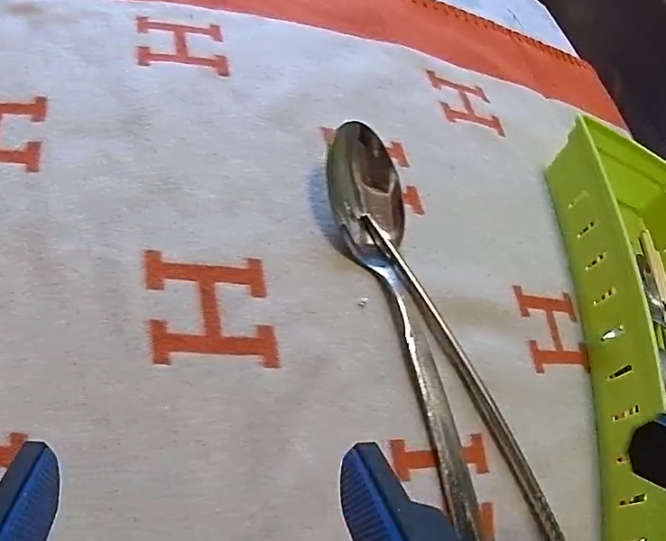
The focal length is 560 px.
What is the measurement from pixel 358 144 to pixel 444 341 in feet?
0.297

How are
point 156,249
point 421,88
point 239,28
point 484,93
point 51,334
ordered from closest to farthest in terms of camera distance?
point 51,334 → point 156,249 → point 239,28 → point 421,88 → point 484,93

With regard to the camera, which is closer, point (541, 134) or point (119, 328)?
point (119, 328)

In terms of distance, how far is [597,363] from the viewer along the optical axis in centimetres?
26.3

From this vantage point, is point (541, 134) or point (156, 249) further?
point (541, 134)

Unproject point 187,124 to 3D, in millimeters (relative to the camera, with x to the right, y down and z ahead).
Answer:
(-63, -66, 237)

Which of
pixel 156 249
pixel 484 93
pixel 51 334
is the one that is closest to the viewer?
pixel 51 334

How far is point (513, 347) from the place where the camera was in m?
0.251

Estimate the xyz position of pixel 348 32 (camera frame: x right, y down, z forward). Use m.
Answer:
(0.016, -0.146, 0.323)

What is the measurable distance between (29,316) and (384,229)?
0.146 metres

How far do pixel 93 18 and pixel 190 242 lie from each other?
14.7 cm

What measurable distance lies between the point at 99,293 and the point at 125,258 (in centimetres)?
1.7

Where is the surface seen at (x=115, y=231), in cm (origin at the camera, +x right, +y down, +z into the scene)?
(-8.1, -1.6, 19.8)

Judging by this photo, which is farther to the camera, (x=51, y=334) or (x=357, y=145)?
(x=357, y=145)

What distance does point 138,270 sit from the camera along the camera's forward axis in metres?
0.194

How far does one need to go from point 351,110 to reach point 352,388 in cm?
14.9

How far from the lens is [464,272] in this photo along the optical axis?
26.0 cm

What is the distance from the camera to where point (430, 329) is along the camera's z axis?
9.29 inches

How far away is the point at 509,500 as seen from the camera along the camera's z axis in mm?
213

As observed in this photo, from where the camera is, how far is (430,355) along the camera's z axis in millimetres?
224

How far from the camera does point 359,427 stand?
0.200 metres

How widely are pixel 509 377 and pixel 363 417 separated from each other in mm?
80

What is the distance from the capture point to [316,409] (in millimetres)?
197
